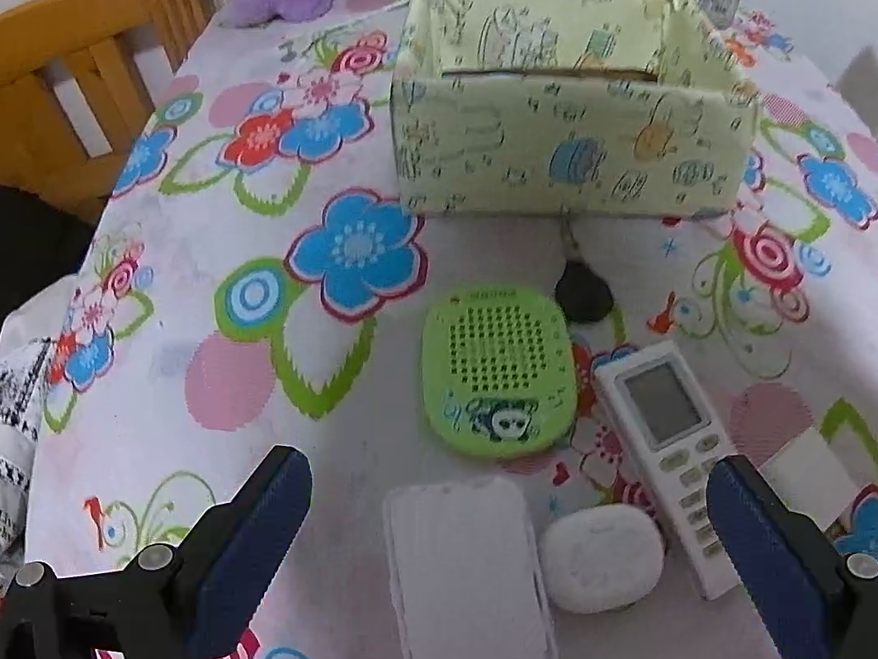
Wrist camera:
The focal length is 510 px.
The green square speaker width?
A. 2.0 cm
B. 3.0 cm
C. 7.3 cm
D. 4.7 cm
C.
